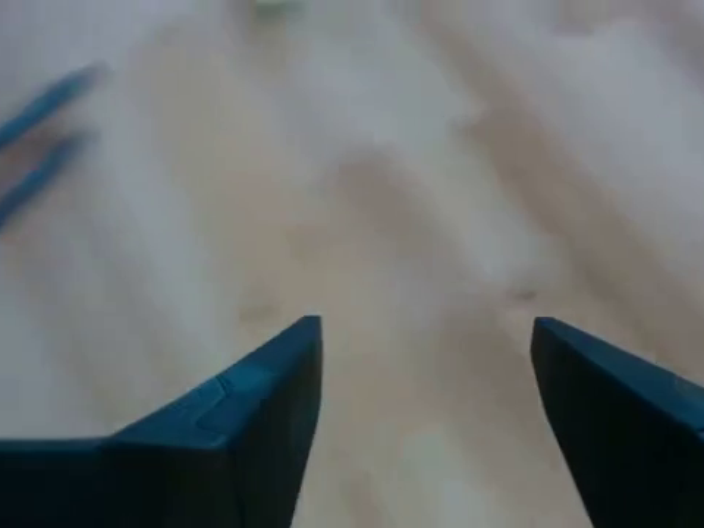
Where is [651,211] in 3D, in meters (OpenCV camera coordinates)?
(0.114, -0.020, 0.172)

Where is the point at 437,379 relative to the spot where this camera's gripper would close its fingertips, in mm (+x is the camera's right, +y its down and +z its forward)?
(15, 29, 88)

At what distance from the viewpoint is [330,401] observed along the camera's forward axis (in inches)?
8.32

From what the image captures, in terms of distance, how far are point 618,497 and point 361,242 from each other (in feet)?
0.499

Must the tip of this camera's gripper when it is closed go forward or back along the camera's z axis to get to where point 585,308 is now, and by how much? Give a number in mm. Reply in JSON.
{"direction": "forward", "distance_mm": 70}

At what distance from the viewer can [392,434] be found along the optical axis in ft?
0.656

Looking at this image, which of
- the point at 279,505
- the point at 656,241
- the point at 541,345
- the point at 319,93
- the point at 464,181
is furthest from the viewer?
the point at 319,93

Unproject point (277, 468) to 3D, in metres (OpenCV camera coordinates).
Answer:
(-0.011, 0.032, 0.076)

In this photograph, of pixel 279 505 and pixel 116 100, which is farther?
pixel 116 100

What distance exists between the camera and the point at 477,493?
0.609 feet

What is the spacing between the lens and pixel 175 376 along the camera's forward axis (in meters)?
0.241

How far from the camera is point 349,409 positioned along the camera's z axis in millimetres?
208

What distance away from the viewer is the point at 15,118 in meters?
0.296

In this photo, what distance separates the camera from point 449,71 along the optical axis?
0.205m

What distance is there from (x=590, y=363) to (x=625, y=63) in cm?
15.4

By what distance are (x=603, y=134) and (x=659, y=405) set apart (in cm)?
14.7

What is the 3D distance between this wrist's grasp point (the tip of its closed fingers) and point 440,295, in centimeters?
9.2

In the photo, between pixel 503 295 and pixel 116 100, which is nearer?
pixel 503 295

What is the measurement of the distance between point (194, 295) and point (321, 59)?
12.8 cm

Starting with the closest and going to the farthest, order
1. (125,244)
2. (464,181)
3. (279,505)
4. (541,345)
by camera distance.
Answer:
(279,505) → (541,345) → (464,181) → (125,244)

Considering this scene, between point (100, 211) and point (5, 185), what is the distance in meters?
0.073

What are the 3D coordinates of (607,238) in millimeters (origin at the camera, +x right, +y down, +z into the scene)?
(99, -10, 176)

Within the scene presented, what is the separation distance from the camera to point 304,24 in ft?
0.764

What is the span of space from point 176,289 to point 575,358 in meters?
0.205

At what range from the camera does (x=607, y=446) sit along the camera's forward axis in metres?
0.075

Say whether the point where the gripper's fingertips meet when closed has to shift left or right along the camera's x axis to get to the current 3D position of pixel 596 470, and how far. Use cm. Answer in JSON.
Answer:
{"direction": "right", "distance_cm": 2.1}
